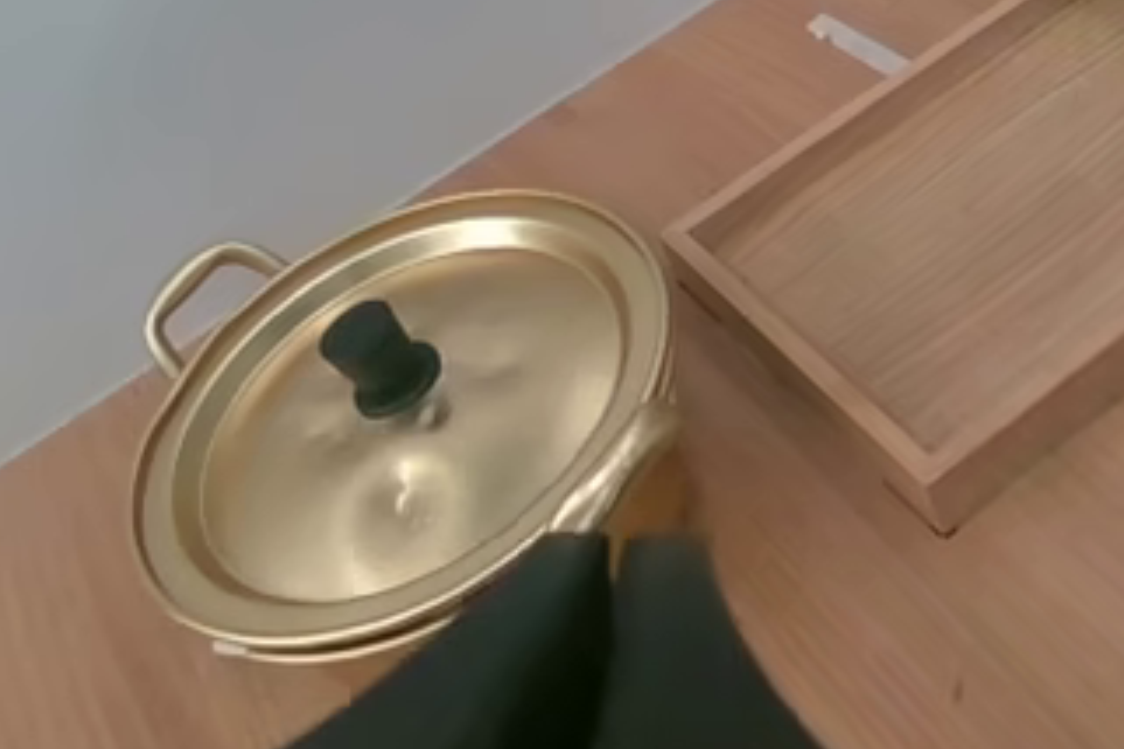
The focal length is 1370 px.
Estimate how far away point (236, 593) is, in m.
0.364
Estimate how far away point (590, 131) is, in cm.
60.0
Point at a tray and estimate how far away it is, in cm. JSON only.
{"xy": [978, 257], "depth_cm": 46.2}
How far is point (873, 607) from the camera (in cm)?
38.9
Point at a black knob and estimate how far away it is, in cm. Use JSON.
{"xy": [386, 365], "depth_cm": 38.5}
